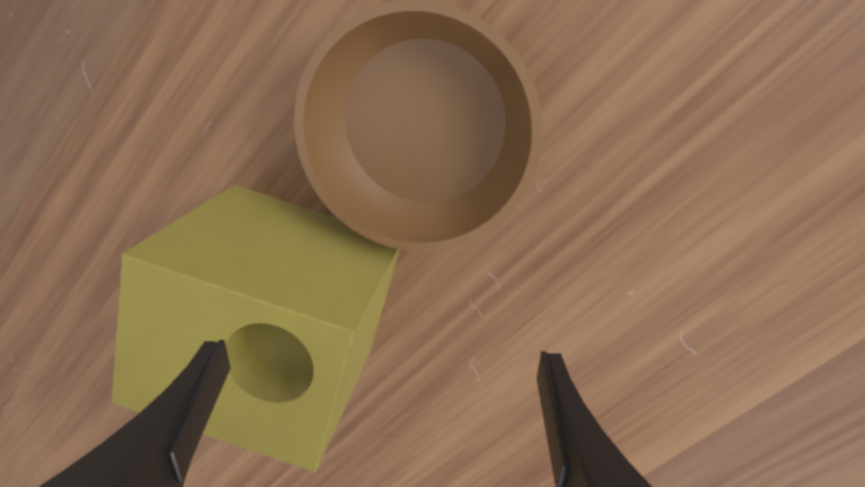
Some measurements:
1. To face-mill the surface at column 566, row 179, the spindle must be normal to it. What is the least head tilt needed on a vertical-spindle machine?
About 0°.
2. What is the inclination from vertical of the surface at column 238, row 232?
About 0°.
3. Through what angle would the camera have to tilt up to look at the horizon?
About 66°.
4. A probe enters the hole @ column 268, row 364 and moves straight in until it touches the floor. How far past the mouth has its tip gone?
About 1.4 centimetres.
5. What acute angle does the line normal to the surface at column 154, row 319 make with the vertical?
About 0°.
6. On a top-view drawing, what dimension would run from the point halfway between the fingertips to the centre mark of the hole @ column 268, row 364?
About 5.5 centimetres.
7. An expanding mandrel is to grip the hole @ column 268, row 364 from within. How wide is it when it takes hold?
About 2.9 centimetres.
